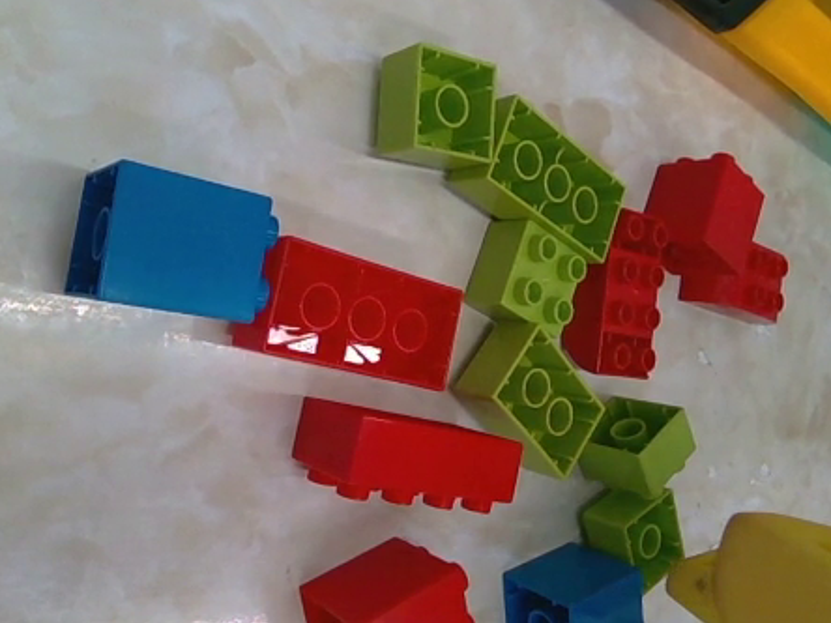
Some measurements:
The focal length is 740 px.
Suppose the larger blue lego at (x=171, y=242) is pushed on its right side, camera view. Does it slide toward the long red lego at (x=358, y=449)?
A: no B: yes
A
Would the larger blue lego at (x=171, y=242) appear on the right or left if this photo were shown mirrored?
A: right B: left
A
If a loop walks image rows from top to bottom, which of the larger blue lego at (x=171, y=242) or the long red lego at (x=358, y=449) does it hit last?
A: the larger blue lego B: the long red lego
B
